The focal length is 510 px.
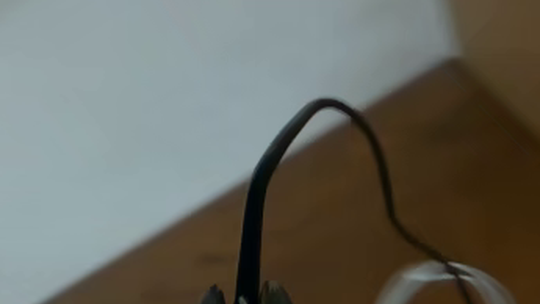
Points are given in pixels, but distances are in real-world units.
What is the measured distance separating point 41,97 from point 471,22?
44.9cm

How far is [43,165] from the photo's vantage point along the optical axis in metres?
0.542

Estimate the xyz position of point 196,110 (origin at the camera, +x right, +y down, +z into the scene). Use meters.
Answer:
(-0.083, -0.047, 0.566)

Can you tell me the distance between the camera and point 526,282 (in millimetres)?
473

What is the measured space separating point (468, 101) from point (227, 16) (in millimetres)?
300

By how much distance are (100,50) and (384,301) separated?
371 mm

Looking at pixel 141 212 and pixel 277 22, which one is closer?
pixel 277 22

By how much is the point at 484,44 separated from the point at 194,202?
0.389 meters

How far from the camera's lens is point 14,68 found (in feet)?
1.507

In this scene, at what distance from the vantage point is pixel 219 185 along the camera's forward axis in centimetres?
66.0

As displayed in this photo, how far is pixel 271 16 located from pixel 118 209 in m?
0.304

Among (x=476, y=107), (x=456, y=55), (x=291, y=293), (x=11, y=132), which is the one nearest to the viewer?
(x=11, y=132)

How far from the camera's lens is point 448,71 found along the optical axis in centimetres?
63.8

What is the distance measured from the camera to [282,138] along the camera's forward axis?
2.096 feet

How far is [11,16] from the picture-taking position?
429 millimetres

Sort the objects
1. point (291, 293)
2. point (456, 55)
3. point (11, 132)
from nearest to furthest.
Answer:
point (11, 132) → point (291, 293) → point (456, 55)

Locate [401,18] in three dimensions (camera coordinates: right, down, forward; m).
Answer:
(0.147, -0.151, 0.580)

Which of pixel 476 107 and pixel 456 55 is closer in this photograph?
pixel 476 107

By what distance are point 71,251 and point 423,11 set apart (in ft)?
1.715

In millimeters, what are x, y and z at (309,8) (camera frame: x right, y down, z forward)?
(40, -149, 529)

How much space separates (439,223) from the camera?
0.536m

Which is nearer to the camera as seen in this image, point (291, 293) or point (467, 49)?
point (291, 293)

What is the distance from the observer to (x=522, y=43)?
0.470 metres
